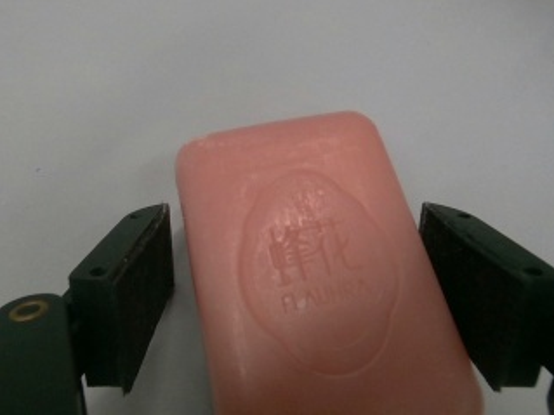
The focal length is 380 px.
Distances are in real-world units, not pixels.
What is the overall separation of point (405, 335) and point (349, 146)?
4.3 cm

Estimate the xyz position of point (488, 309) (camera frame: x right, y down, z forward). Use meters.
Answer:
(0.038, 0.018, 0.070)

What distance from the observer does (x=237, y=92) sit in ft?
0.415

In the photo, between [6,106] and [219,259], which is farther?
[6,106]

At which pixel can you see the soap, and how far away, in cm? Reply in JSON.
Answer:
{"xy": [320, 278], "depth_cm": 7.8}

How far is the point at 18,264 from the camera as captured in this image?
0.328 feet

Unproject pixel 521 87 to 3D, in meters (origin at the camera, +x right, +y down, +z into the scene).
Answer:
(0.085, -0.042, 0.135)

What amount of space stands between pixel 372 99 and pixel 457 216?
5.9 centimetres

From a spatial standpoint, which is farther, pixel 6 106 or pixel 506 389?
pixel 6 106

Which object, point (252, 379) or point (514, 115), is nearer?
point (252, 379)

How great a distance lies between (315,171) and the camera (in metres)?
0.087

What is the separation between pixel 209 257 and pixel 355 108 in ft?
0.251

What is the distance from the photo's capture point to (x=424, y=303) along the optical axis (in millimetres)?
79

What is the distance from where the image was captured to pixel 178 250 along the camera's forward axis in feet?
0.318

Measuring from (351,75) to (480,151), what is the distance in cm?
4.9

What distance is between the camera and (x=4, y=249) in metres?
0.101

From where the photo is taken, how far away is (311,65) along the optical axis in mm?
133

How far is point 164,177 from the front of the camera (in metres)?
0.113
